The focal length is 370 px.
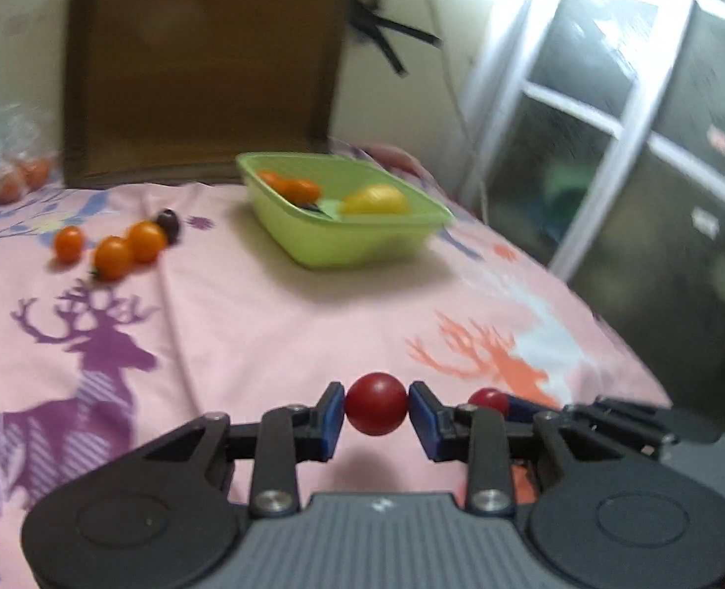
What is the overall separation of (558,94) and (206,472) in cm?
68.8

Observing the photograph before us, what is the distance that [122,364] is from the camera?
0.17m

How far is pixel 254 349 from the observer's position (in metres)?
0.20

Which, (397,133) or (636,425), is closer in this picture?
(636,425)

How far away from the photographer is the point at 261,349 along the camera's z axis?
0.21 m

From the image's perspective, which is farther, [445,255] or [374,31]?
[374,31]

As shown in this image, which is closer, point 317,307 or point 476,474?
point 476,474

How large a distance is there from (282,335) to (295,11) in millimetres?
423

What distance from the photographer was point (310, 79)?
0.45 m

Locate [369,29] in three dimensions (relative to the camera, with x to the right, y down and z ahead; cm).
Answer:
(0.5, -39.4, 44.3)

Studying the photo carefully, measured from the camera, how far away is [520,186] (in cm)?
61.1

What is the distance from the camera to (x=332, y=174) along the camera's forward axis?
41.2 cm

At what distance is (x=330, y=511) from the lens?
0.06 m

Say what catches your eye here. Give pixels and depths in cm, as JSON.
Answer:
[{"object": "green tub", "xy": [353, 241], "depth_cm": 27.8}, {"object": "red cherry tomato", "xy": [377, 410], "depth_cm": 13.3}, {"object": "dark fruit", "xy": [168, 223], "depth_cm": 25.8}]

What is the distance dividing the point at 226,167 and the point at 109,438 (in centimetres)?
37.3

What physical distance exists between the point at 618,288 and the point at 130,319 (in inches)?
22.64

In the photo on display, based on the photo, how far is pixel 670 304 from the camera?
1.230ft

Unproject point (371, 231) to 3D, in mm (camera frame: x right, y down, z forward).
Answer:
(7, -47, 277)
